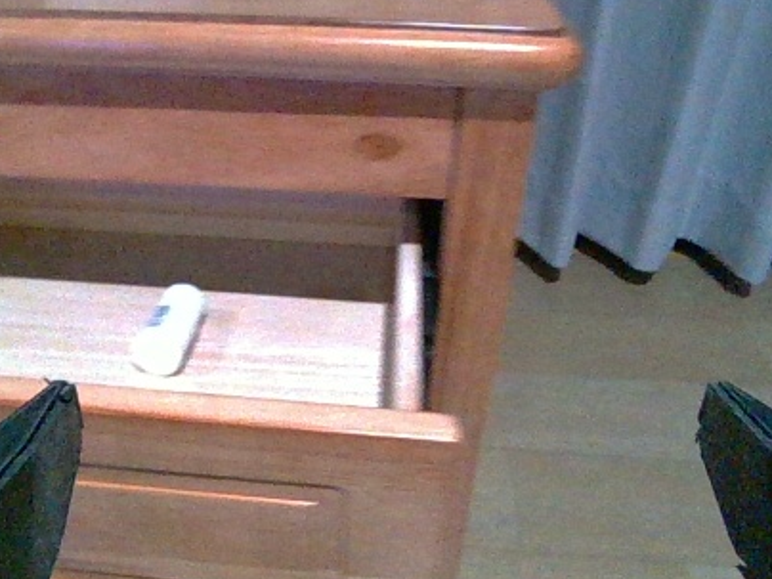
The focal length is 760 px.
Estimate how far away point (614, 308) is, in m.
1.002
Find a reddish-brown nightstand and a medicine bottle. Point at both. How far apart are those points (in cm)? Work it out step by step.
Reddish-brown nightstand: at (172, 41), depth ≈ 35.7 cm
Medicine bottle: at (167, 327), depth ≈ 46.0 cm
Offset in the image plane ≈ 14.8 cm
Depth offset = 46.0 - 35.7 = 10.3 cm
Distance = sqrt(offset in the image plane^2 + depth offset^2) = sqrt(14.8^2 + 10.3^2) = 18.0 cm
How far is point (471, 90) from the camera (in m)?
0.361
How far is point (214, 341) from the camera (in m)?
0.475
